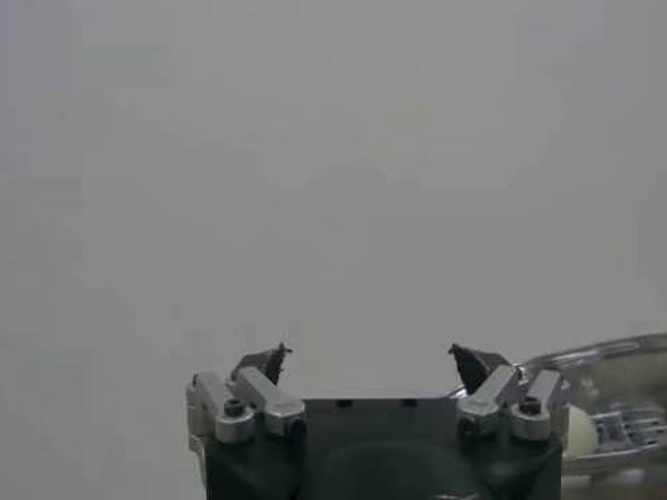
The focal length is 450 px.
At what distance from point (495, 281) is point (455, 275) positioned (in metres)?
0.064

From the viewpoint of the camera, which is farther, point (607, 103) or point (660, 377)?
point (607, 103)

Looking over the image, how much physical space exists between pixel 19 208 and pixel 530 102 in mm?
776

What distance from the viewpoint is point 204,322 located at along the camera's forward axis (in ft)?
2.097

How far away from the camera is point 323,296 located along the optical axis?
0.658 m

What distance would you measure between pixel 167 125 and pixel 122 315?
276mm

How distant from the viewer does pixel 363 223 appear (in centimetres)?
66.9

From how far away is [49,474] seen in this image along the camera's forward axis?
0.607m

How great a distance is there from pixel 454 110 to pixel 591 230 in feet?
0.971

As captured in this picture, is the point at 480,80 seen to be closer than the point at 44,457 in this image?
No

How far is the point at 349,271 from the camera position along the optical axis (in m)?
0.664

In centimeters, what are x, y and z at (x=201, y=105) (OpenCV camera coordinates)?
(-19.1, -21.0, 65.3)

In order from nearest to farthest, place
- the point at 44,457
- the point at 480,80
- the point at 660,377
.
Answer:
the point at 660,377 → the point at 44,457 → the point at 480,80

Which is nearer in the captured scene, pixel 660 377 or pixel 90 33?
pixel 660 377

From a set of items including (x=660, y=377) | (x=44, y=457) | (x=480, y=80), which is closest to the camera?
(x=660, y=377)

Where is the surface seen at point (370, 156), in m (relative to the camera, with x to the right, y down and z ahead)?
(0.056, -0.140, 0.676)

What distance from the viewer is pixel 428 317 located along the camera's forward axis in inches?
26.36

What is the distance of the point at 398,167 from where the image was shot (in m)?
0.679

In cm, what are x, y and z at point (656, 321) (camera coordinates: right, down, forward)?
(52.8, 11.6, 70.7)

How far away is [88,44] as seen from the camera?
639 mm

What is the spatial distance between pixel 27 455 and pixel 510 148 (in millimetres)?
825

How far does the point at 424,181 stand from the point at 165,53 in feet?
1.391

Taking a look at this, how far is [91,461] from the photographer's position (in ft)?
2.011
